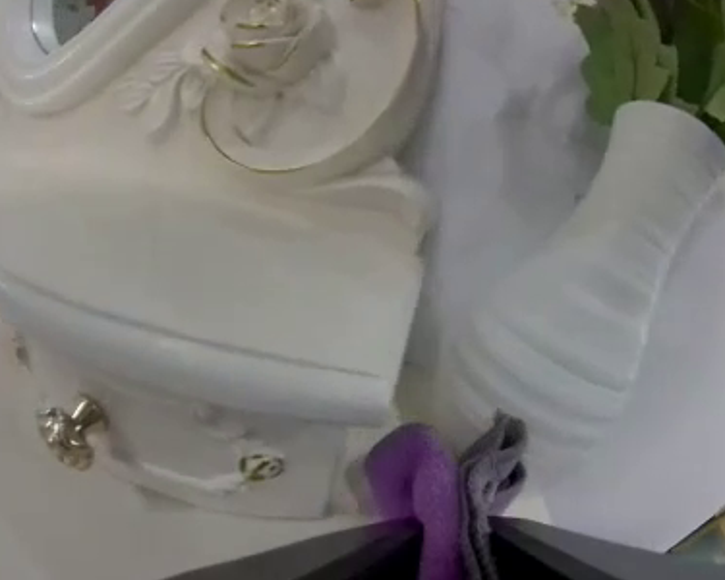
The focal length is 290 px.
Query: Please report the distance between the lens and the small drawer at [200, 453]. Answer in cm. Format: JSON
Result: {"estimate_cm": 7.8}
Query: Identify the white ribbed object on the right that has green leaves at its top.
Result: It is a white vase holding leafy greenery.
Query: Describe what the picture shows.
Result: A gripper holds a purple and grey piece of soft material near an ornate white piece with a drawer and rose decoration, beside a white vase with green leaves.
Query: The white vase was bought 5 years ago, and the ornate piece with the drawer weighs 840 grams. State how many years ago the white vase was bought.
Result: 5 years ago
Query: Is the camera more than 9 cm away from the surface at [468, 167]? Format: JSON
Result: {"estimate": true}
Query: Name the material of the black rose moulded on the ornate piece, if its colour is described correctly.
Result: The rose is white with gold trim, not black.
Query: How far does the surface at [447, 551] sit from the small drawer at [200, 453]? Answer in cm. Format: JSON
Result: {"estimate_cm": 8.2}
